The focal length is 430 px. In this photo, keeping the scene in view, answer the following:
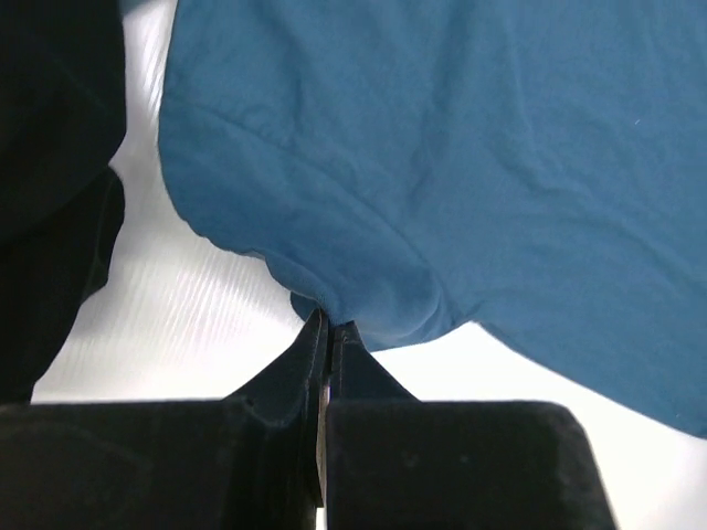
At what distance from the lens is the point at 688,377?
1.269 ft

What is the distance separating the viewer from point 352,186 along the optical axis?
25.7 centimetres

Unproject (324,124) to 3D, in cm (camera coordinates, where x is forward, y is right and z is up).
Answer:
(24.4, -1.8, 8.3)

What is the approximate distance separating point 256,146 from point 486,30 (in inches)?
6.16

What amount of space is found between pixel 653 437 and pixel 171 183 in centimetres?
45.2

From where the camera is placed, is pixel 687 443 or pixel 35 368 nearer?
pixel 35 368

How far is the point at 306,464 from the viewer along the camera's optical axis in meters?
0.061

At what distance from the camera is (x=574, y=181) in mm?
308

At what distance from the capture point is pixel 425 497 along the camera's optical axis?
0.030 metres

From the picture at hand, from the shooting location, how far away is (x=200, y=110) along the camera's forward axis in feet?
0.734

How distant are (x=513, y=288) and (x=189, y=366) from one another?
221mm

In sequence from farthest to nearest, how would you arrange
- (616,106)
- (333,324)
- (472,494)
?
(616,106), (333,324), (472,494)

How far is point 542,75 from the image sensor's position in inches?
11.10

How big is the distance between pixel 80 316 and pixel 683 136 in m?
0.434

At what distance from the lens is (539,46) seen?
0.277 meters

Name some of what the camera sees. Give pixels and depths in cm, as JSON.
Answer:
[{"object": "cloth", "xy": [464, 166], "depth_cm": 27.7}]

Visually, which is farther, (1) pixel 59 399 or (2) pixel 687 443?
(2) pixel 687 443

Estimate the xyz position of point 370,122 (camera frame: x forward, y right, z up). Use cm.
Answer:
(25.2, 0.8, 8.7)
